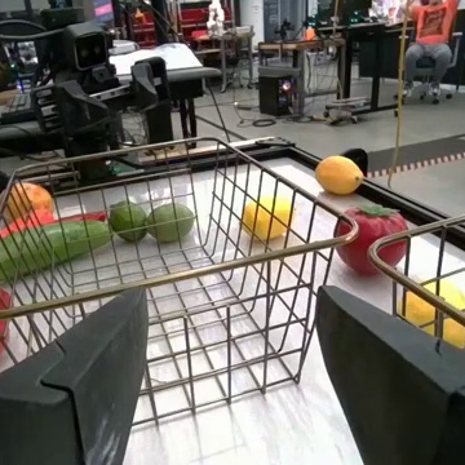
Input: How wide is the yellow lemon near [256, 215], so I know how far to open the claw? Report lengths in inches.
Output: 2.3
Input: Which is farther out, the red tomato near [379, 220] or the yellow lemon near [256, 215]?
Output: yellow lemon
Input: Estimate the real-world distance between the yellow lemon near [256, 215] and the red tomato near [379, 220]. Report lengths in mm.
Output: 137
